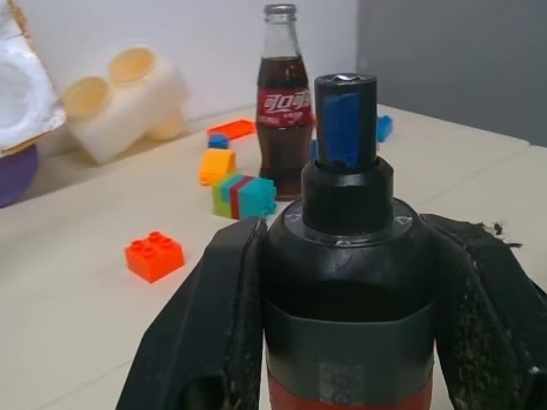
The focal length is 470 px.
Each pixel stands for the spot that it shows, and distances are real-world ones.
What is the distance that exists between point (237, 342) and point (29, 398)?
253mm

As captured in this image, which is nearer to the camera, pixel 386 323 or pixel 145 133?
pixel 386 323

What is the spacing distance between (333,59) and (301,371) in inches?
30.78

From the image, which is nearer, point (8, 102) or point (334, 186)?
point (334, 186)

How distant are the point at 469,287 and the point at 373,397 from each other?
0.028 m

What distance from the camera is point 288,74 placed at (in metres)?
0.412

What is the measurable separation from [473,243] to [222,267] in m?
0.042

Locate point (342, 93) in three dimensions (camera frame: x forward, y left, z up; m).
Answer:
(0.074, -0.011, 0.018)

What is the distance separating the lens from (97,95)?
54.7cm

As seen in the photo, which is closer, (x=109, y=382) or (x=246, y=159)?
(x=109, y=382)

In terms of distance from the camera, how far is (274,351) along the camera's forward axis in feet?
0.291

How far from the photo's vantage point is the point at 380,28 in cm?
76.5

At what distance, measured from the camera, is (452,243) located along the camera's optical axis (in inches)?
3.08

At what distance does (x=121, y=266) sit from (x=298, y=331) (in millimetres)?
314

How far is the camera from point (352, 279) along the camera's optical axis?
0.249 feet

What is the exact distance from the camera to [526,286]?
6.5 centimetres

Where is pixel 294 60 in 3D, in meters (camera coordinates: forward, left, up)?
(0.413, -0.019, 0.130)

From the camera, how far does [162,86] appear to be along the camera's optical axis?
562 mm

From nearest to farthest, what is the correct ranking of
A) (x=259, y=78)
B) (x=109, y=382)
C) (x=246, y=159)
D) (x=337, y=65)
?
(x=109, y=382) → (x=259, y=78) → (x=246, y=159) → (x=337, y=65)

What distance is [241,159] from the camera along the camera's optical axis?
54.4cm

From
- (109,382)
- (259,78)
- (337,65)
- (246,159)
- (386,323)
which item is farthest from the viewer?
(337,65)

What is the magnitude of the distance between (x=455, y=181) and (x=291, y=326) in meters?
0.412

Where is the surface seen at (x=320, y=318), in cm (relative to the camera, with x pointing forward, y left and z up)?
(7.9, -0.8, -1.9)
